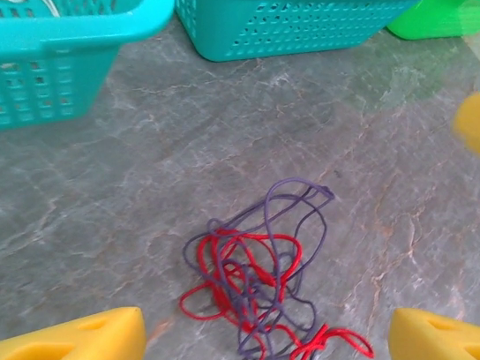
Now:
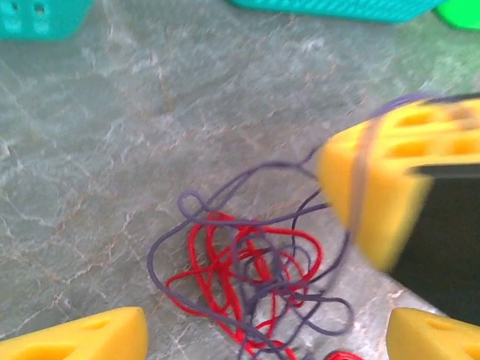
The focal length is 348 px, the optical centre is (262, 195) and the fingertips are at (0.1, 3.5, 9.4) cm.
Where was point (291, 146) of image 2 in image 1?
[271, 167]
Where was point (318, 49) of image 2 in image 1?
[284, 83]
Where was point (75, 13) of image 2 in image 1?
[90, 97]
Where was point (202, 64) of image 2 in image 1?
[189, 114]
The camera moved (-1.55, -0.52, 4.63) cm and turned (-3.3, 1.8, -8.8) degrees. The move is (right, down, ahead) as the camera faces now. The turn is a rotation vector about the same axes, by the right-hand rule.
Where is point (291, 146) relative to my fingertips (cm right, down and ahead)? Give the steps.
Match in image 1: (271, 167)
Lens distortion: small
Without the rotation = (271, 167) rotated by (3.3, -1.8, 8.8) degrees = (266, 148)
Shift in x = 266 - 291 = -25 px
Pixels from centre = 266 - 262 = 4 px
Depth = (focal length * move right - pixels from centre * move ahead) / shift = (348 * (-1.55) - 4 * 4.63) / (-25) = (-539.4 - 18.52) / (-25) = -557.92 / (-25) = 22.3 cm
Right of the camera = (x - centre x) * depth / focal length = (291 - 262) * 22.3 / 348 = 1.9 cm
Down from the camera = (y - centre y) * depth / focal length = (146 - 195) * 22.3 / 348 = -3.1 cm
From the fingertips = (right, down, depth) - fingertips = (1.9, -3.1, 22.3) - (0.1, 3.5, 9.4) = (1.8, -6.6, 12.9) cm
Would closing now pinch that exact spot? no
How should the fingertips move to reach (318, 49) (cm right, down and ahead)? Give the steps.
Match in image 1: (284, 83)
Lens distortion: small
Without the rotation = (284, 83) rotated by (3.3, -1.8, 8.8) degrees = (292, 65)
Shift in x = 292 - 318 = -26 px
Pixels from centre = 292 - 262 = 30 px
Depth = (focal length * move right - pixels from centre * move ahead) / shift = (348 * (-1.55) - 30 * 4.63) / (-26) = (-539.4 - 138.9) / (-26) = -678.3 / (-26) = 26.1 cm
Right of the camera = (x - centre x) * depth / focal length = (318 - 262) * 26.1 / 348 = 4.2 cm
Down from the camera = (y - centre y) * depth / focal length = (49 - 195) * 26.1 / 348 = -11.0 cm
From the fingertips = (right, down, depth) - fingertips = (4.2, -11.0, 26.1) - (0.1, 3.5, 9.4) = (4.1, -14.5, 16.7) cm
Would closing now pinch that exact spot? no
